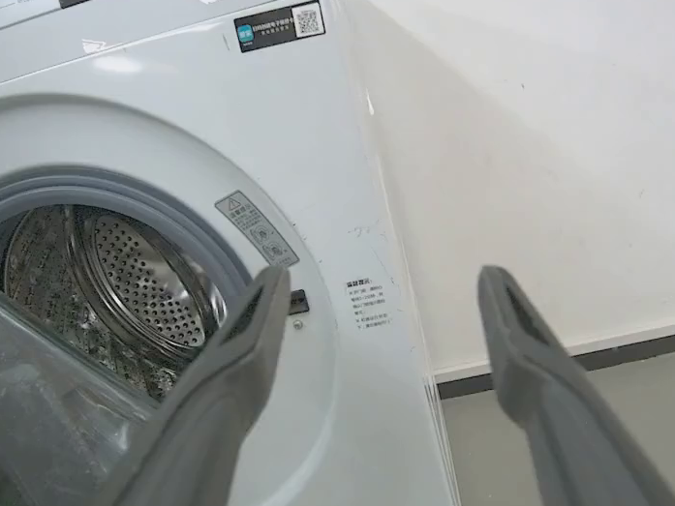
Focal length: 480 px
Which of the surface at 116,40 or the surface at 583,261 is the shorter distance from the camera?
The surface at 116,40.
Depth to the surface at 241,209, please.
42.0 centimetres.
So how far is the surface at 497,205 from the surface at 241,209?
57.5 centimetres.
Between the surface at 531,363 and the surface at 234,262, which is further from where the shot was taken?
The surface at 234,262.
dist the surface at 114,342 to the surface at 234,262?
47.0 centimetres.
Q: distance between the surface at 116,40 and the surface at 583,261?
82.7 centimetres.
Give me the range from the camera to the surface at 114,342.
79.5 centimetres.
Can you tell how far the surface at 497,205 is from the camera?
85.1 centimetres.
